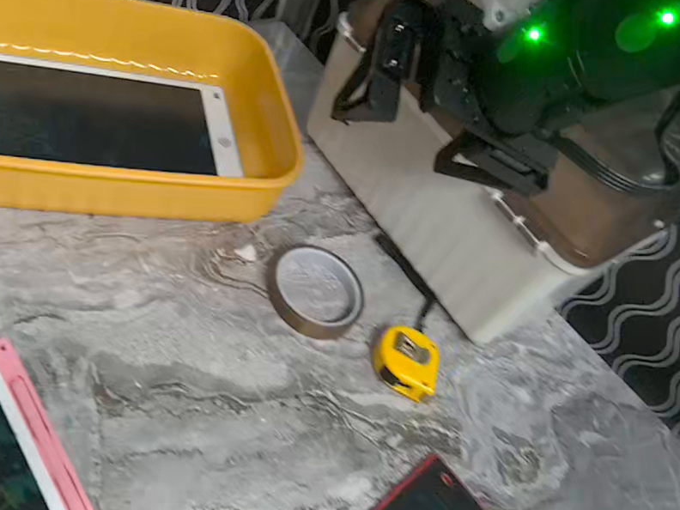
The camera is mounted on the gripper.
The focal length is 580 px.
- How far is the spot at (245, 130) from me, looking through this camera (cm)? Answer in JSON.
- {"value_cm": 57.4}
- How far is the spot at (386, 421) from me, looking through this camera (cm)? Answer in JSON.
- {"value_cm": 46.3}
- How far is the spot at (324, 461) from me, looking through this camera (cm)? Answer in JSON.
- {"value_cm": 42.2}
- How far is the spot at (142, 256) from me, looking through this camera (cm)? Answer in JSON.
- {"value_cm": 42.9}
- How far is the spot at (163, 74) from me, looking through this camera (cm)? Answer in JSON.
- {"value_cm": 57.4}
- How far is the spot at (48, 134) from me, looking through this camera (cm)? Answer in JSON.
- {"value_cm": 46.2}
